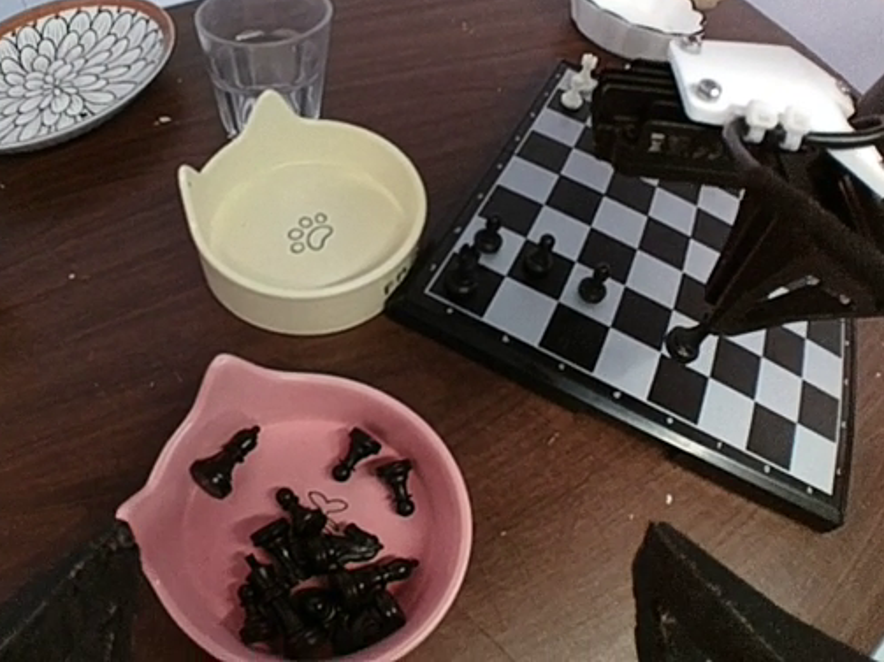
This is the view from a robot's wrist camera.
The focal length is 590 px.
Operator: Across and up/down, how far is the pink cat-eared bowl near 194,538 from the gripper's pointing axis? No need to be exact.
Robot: left by 3 inches / down by 4 inches
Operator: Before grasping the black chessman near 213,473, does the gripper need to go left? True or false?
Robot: true
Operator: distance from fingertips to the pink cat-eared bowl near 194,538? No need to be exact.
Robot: 7 inches
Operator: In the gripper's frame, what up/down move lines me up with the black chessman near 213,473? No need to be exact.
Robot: down by 4 inches
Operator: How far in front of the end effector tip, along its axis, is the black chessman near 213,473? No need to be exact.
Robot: 4 inches
